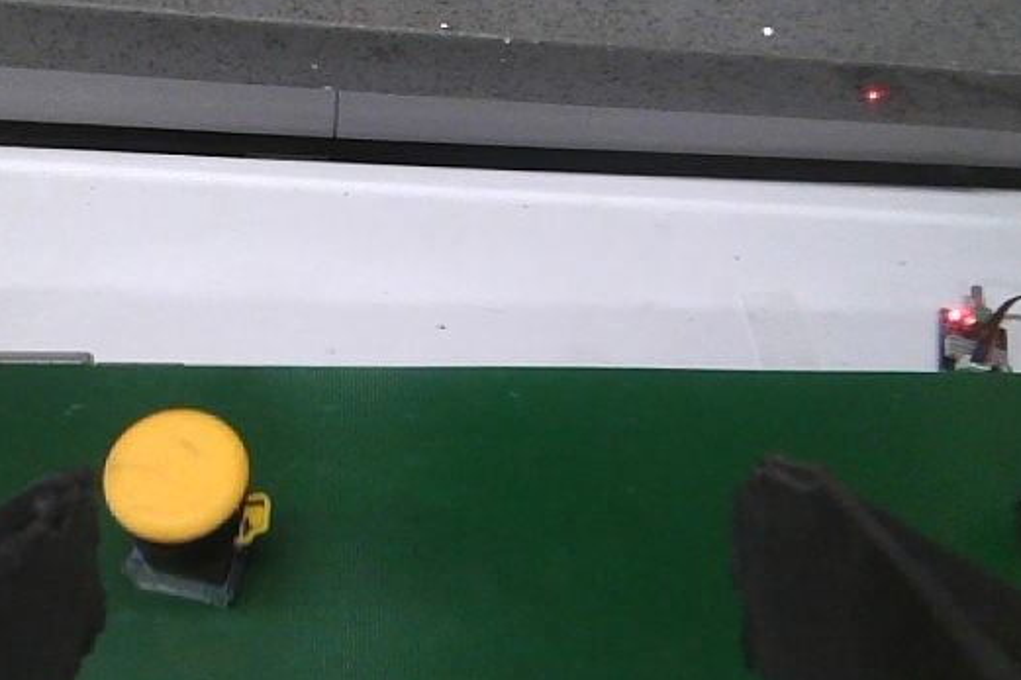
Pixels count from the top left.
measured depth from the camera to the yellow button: 257 mm
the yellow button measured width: 37 mm
